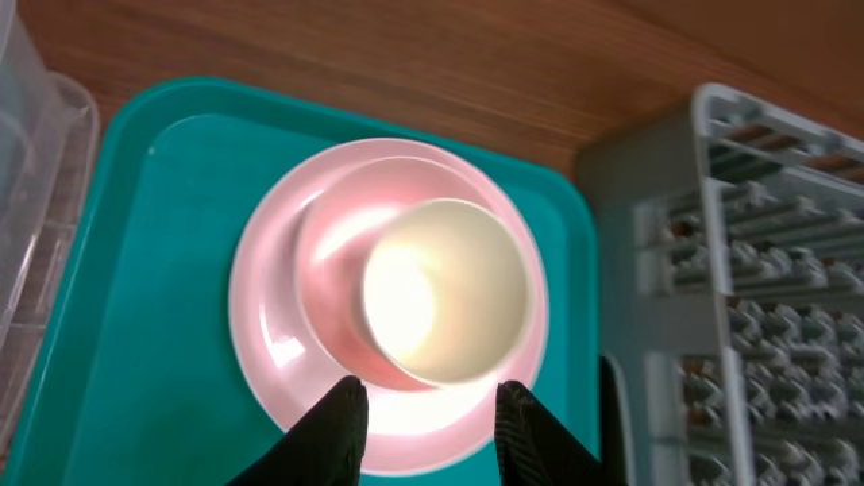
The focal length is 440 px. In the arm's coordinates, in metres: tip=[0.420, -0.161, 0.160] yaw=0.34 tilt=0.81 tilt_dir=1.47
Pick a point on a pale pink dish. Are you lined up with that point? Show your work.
Pale pink dish: at (429, 425)
Spot straight below the gripper: (312, 375)
Offset right in the picture ≈ 0.067 m
Offset up in the picture ≈ -0.027 m
Picture right, in the arm's axes = (cos(yaw), sin(yaw)) = (cos(0.34), sin(0.34)) = (0.943, 0.333)
Picture up, in the arm's axes = (-sin(yaw), cos(yaw)) = (-0.333, 0.943)
Move = offset right × picture right + offset up × picture up = 0.067 × (0.943, 0.333) + (-0.027) × (-0.333, 0.943) = (0.072, -0.003) m
Target = tip + move = (0.420, -0.161) + (0.072, -0.003) = (0.492, -0.164) m
Length of the move = √(0.072² + (-0.003)²) = 0.072 m
Lined up (within 0.02 m)? 0.072 ≥ 0.02, so no
